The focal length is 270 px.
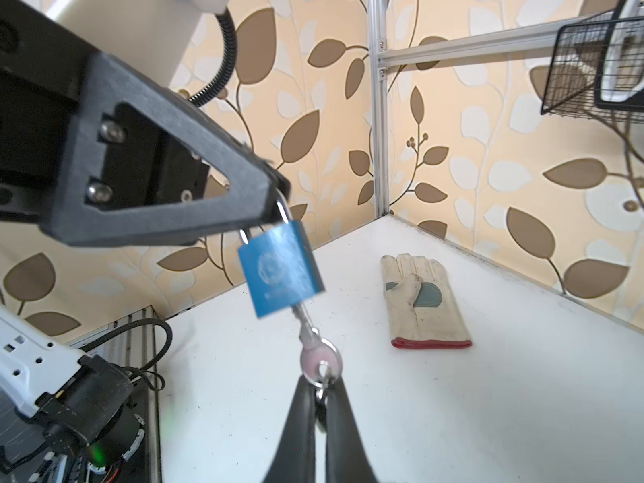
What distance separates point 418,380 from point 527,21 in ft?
1.909

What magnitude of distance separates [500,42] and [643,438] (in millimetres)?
577

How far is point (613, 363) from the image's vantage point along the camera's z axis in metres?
0.409

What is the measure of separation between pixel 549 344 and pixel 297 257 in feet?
1.789

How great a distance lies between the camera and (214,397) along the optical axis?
0.452 meters

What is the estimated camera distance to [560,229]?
51.3 cm

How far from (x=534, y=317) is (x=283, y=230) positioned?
0.581 meters

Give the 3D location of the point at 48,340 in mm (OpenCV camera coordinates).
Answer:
(-327, 111, 326)

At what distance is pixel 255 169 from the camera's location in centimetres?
8.8

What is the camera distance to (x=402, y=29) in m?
0.652

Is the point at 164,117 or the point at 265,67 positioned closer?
the point at 164,117

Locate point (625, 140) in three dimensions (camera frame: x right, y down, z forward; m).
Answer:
(0.454, -0.142, 0.401)

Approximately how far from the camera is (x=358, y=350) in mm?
487

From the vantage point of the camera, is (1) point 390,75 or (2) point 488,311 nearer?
(2) point 488,311

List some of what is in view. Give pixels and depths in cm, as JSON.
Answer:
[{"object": "cream glove", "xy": [423, 301], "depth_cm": 54.6}, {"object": "blue padlock", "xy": [281, 268], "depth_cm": 8.6}, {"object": "white counter", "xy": [511, 397], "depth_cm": 38.9}, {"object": "silver key", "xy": [307, 328], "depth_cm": 9.3}]

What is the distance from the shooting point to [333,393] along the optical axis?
8.2cm

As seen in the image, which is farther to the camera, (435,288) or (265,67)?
(265,67)

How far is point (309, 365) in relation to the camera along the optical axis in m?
0.089
